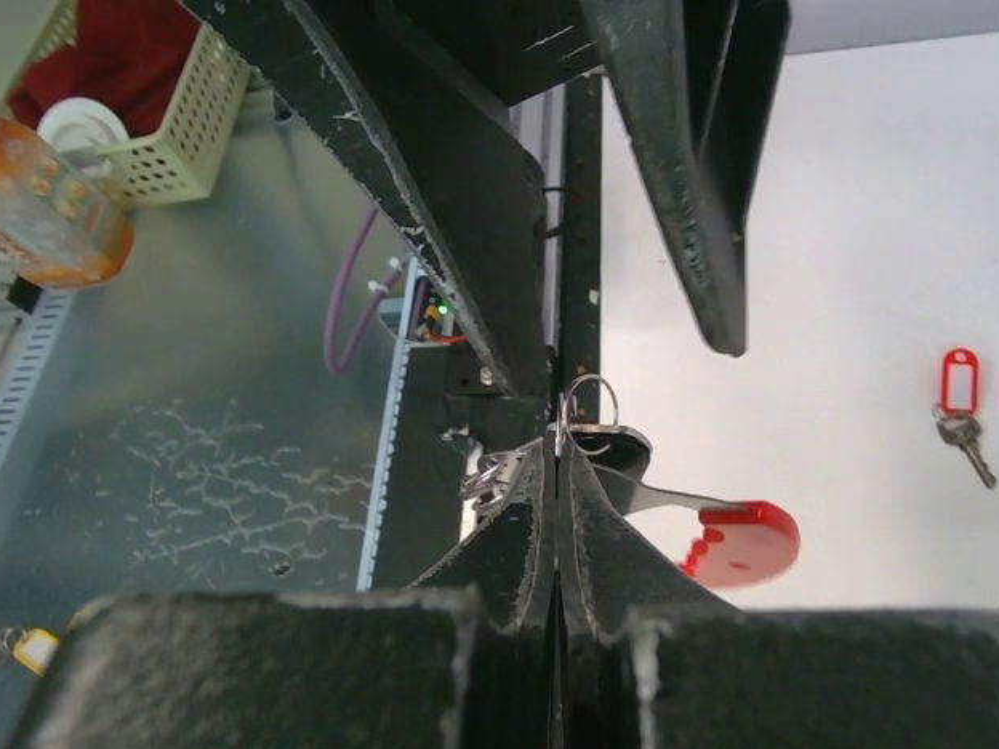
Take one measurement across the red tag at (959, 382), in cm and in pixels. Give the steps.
True size ≈ 4.4 cm
Opposite edges: (957, 411), (963, 347)
Apparent size = √((963 − 957)² + (411 − 347)²) = 64 px
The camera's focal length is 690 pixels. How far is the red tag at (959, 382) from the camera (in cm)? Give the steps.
Distance from the camera = focal length × true size ÷ apparent size = 690 × 4.4 ÷ 64 = 47.4 cm
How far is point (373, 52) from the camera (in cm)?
12.6
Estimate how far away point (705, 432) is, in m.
0.49
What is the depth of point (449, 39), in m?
0.15
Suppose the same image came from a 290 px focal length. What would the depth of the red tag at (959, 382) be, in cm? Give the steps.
Distance from the camera = focal length × true size ÷ apparent size = 290 × 4.4 ÷ 64 = 19.9 cm
